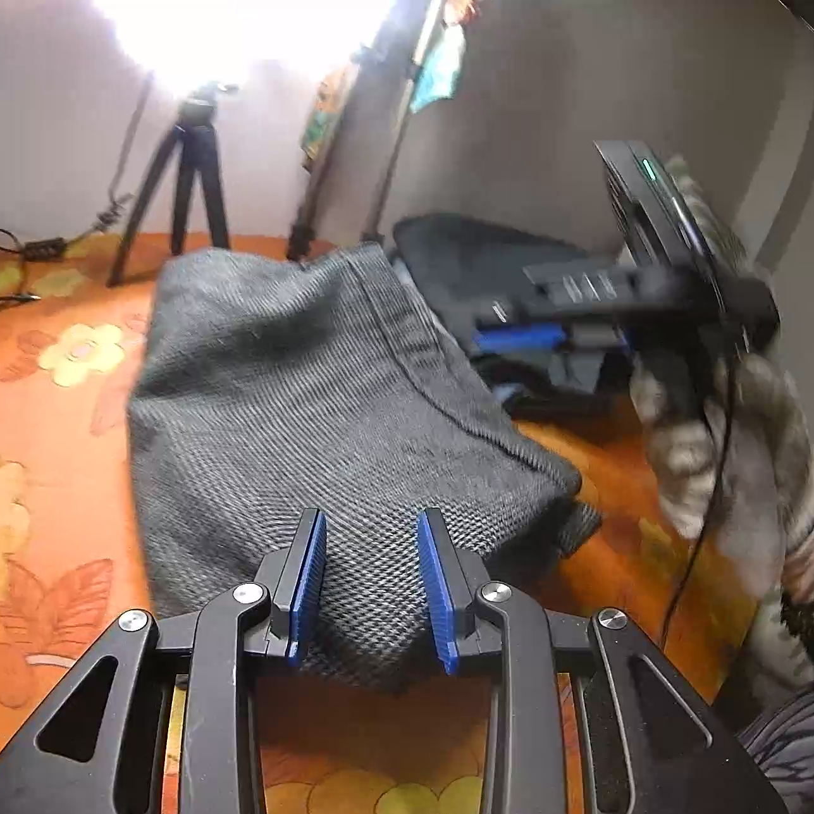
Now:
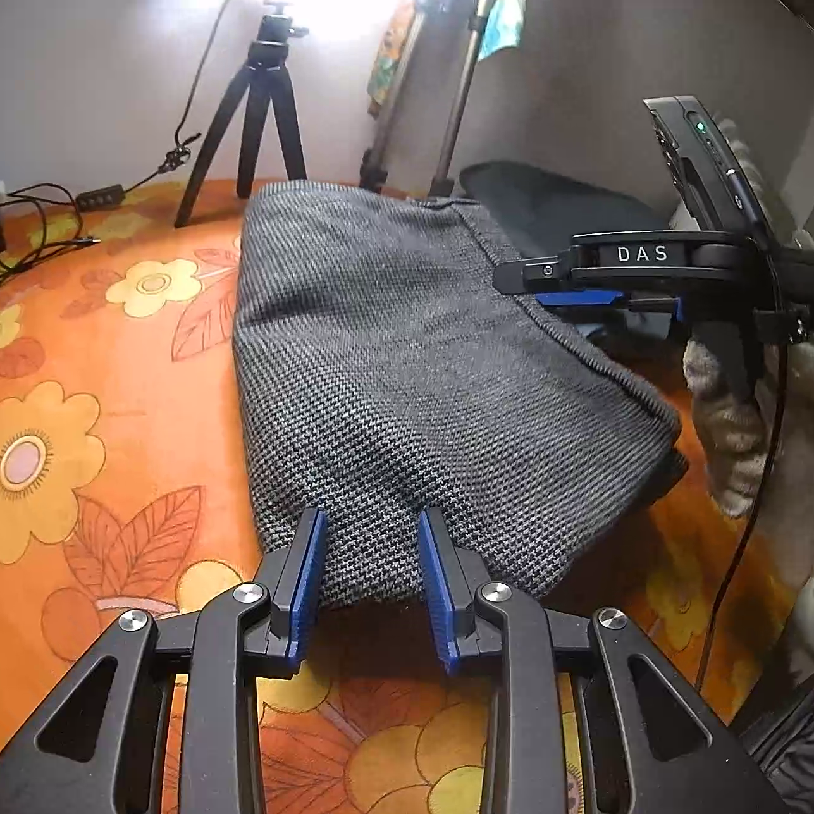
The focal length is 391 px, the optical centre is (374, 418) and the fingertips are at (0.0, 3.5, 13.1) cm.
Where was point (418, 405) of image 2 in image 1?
[269, 485]
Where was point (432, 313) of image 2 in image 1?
[302, 383]
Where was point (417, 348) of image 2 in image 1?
[279, 427]
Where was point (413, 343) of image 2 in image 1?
[276, 422]
